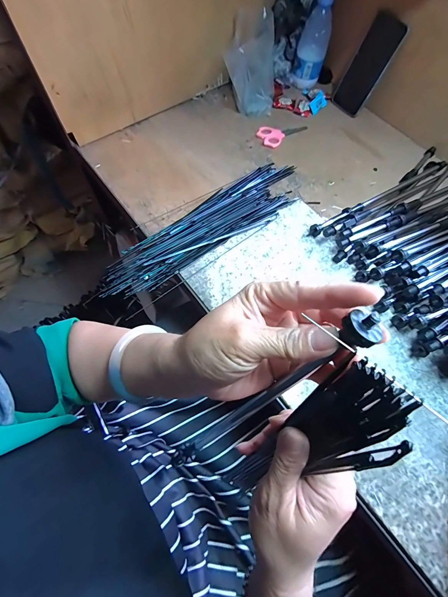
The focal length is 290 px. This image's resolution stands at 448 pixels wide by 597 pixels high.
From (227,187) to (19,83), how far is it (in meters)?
0.65

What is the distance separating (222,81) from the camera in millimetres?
679

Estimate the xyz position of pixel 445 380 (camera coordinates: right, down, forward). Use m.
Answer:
(0.299, 0.111, 0.386)

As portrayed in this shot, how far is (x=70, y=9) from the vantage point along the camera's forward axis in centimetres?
41.1

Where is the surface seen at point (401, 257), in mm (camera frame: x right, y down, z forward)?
(263, -61, 424)

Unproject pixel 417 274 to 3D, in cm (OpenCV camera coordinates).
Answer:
(28.0, -3.5, 41.5)

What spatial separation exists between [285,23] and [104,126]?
1.466ft

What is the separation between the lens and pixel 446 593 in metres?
0.29

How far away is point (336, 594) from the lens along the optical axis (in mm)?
403

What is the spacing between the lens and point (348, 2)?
582 mm

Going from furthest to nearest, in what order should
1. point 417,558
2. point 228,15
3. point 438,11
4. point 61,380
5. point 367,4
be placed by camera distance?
point 228,15 > point 367,4 > point 438,11 > point 417,558 > point 61,380

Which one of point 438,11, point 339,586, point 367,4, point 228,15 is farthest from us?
point 228,15

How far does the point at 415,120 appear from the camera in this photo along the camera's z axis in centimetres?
59.7

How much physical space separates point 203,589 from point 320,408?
0.33m

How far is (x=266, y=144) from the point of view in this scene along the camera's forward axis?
1.966 feet

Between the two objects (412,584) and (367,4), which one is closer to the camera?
(367,4)

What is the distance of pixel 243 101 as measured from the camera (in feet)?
2.04

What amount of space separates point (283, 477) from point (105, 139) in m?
0.68

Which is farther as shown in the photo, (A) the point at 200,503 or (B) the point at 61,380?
(A) the point at 200,503

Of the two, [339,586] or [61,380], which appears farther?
[339,586]

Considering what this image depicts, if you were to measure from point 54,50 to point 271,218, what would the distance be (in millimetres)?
421

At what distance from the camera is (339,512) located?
0.17m

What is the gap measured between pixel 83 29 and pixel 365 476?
0.73m
